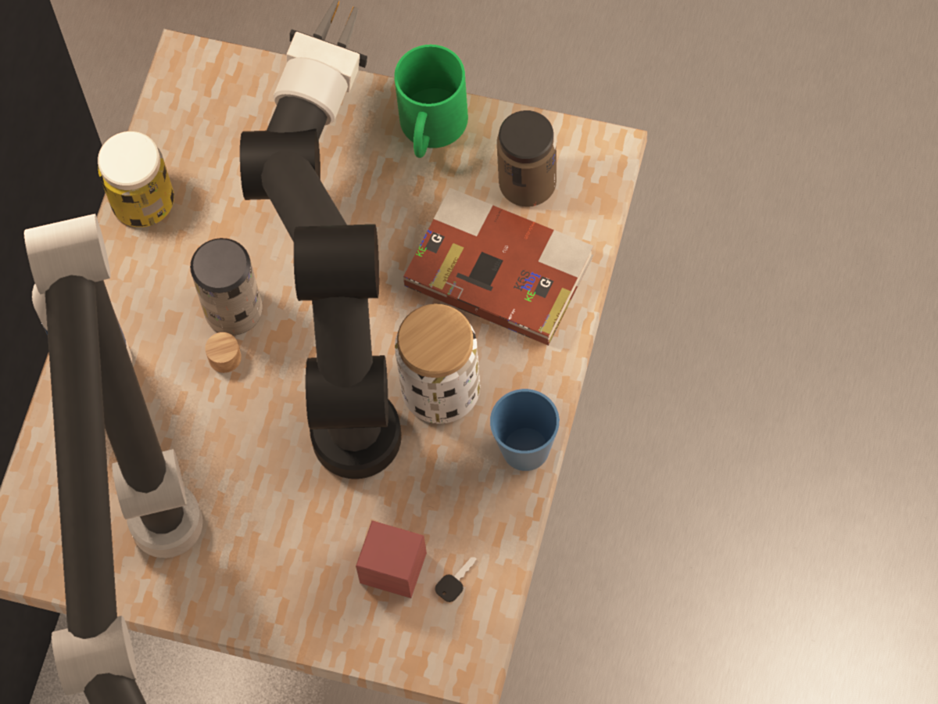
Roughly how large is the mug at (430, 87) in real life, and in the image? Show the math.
True span ≈ 12.0 cm
Edge pixels: (425, 44), (438, 147)
Apparent span = √((438 - 425)² + (147 - 44)²) = 104 px
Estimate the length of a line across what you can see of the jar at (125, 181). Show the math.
True span ≈ 7.2 cm
Edge pixels: (104, 189), (166, 168)
Apparent span = √((166 - 104)² + (189 - 168)²) = 65 px
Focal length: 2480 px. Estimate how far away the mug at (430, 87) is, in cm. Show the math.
Distance from the camera = focal length · true span / apparent span = 2480 · 12.0 / 104 = 286.2 cm
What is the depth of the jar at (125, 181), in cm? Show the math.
Distance from the camera = focal length · true span / apparent span = 2480 · 7.2 / 65 = 274.7 cm
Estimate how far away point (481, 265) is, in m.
2.78
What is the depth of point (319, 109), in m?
2.73
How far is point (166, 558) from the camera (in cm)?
268.5
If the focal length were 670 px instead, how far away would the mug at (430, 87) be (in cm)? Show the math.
Distance from the camera = focal length · true span / apparent span = 670 · 12.0 / 104 = 77.3 cm
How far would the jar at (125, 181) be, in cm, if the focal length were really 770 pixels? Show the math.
Distance from the camera = focal length · true span / apparent span = 770 · 7.2 / 65 = 85.3 cm
